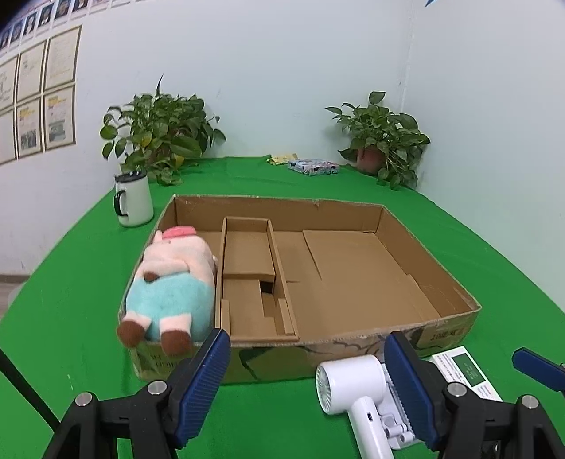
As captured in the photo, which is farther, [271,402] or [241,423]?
[271,402]

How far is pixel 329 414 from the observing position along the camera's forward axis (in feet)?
0.71

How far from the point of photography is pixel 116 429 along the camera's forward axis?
56mm

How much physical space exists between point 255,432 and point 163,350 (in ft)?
0.39

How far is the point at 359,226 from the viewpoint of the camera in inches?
23.01

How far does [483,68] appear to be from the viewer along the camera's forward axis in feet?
2.08

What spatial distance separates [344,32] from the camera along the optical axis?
101.1cm

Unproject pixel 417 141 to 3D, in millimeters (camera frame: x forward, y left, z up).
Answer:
(1000, -548, 382)

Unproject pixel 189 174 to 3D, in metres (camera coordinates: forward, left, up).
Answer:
(0.953, 0.341, 0.207)

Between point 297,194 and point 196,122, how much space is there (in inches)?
20.12

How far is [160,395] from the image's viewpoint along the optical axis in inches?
2.60

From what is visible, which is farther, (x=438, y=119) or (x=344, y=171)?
(x=344, y=171)

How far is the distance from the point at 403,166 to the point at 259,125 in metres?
0.65

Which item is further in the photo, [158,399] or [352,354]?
[352,354]

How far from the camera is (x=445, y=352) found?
26.1 cm

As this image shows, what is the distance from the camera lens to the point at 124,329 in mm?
192

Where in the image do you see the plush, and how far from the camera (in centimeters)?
(176, 282), 24.9 centimeters

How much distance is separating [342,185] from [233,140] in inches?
21.89
